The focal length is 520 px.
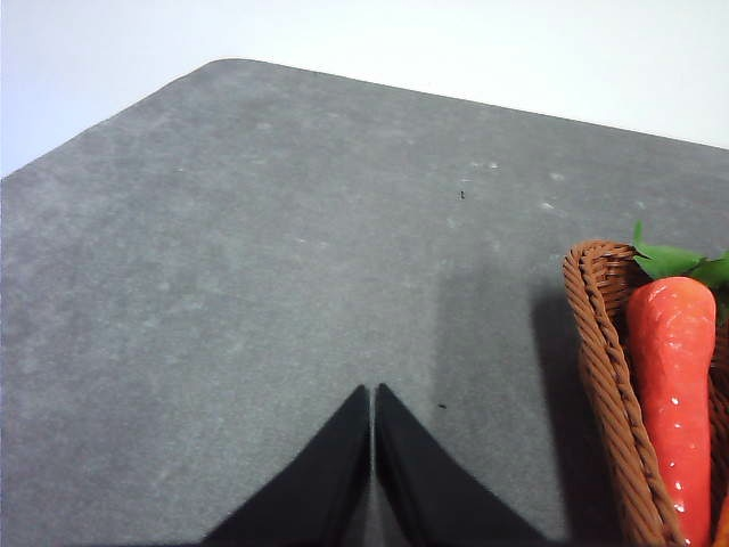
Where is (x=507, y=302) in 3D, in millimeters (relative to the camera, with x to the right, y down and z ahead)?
(89, 21, 357)

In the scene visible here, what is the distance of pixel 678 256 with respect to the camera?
0.297 meters

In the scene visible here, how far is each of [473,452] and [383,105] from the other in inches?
19.98

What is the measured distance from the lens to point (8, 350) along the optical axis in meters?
0.266

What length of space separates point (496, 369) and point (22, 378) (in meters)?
0.248

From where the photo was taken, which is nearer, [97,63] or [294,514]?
[294,514]

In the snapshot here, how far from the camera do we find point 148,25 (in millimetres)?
700

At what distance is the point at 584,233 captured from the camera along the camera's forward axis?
1.489 ft

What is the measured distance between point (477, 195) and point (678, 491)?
0.320m

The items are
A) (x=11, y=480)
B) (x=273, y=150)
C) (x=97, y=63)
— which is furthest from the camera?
(x=97, y=63)

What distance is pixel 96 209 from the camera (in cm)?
37.8

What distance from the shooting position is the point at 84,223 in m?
0.363

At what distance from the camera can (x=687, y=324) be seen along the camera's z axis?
0.825 feet

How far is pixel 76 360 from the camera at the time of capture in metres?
0.267

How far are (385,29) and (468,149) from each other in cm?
23.4

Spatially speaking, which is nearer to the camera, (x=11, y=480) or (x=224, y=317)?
(x=11, y=480)

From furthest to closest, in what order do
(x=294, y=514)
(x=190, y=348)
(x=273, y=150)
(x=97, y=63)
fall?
(x=97, y=63), (x=273, y=150), (x=190, y=348), (x=294, y=514)

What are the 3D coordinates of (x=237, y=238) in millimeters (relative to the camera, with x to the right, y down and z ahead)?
(-102, -25, 374)

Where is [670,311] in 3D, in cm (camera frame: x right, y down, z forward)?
(14.3, 1.9, 25.6)

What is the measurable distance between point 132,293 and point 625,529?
280mm

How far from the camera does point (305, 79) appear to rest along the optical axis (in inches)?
27.78

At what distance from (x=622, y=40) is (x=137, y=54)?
64.1cm

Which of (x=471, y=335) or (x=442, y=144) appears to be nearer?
(x=471, y=335)
